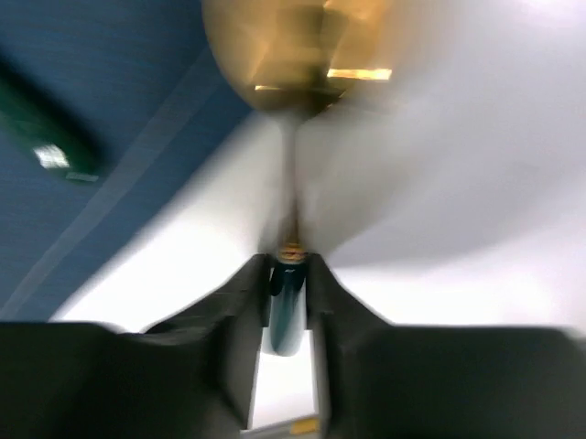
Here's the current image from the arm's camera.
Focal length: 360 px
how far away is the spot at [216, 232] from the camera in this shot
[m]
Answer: 0.139 metres.
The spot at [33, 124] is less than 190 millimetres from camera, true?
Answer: Yes.
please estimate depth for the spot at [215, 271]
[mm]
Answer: 155 millimetres.
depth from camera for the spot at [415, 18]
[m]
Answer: 0.085 metres.
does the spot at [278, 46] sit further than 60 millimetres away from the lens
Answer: Yes.
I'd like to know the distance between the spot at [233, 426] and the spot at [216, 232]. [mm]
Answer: 70 millimetres.
